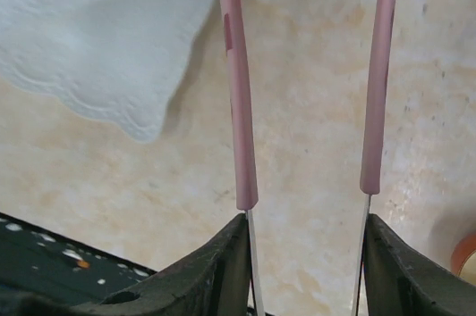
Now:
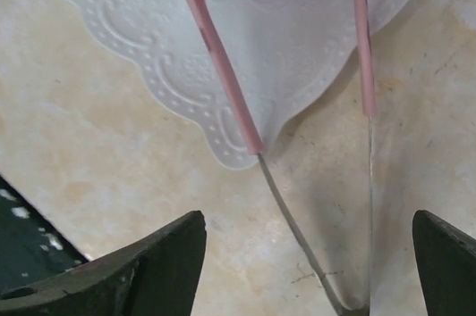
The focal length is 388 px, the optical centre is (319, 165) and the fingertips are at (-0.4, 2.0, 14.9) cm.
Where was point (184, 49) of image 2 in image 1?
[85, 75]
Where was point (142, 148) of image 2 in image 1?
[83, 152]
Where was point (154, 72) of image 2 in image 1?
[70, 98]
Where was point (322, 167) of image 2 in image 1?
[206, 123]
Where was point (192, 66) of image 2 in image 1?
[95, 85]
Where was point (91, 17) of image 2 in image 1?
[9, 74]
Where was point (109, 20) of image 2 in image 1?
[23, 72]
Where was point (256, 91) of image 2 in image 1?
[143, 88]
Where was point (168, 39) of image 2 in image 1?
[71, 72]
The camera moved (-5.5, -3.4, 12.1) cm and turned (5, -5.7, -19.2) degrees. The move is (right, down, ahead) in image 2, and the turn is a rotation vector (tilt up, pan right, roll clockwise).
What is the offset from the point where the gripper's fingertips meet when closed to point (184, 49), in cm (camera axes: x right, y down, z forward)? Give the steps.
Match in image 1: (85, 75)
Lens distortion: too large to triangulate
Depth by eye ≈ 23.3 cm
Right of the camera ≈ -8.2 cm
Down from the camera ≈ -7.1 cm
From the fingertips = (right, down, depth) − fingertips = (-8.2, -7.1, 23.3) − (-0.4, 2.0, 14.9) = (-7.8, -9.1, 8.4) cm
Is that point where the fingertips would close? no
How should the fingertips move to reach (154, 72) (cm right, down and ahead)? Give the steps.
Match in image 1: (70, 98)
Lens distortion: small
Corrected for the turn = (70, 98) rotated by (-5, 5.7, 19.2) degrees = (152, 68)
Parallax in y = 68 − 72 = -4 px, too small to triangulate
Depth by eye ≈ 22.4 cm
Right of the camera = (x − centre x) × depth ÷ focal length = (154 − 319) × 22.4 ÷ 388 = -9.5 cm
Down from the camera = (y − centre y) × depth ÷ focal length = (72 − 165) × 22.4 ÷ 388 = -5.4 cm
From the fingertips = (right, down, depth) − fingertips = (-9.5, -5.4, 22.4) − (-0.4, 2.0, 14.9) = (-9.1, -7.4, 7.5) cm
Is that point where the fingertips would close? no
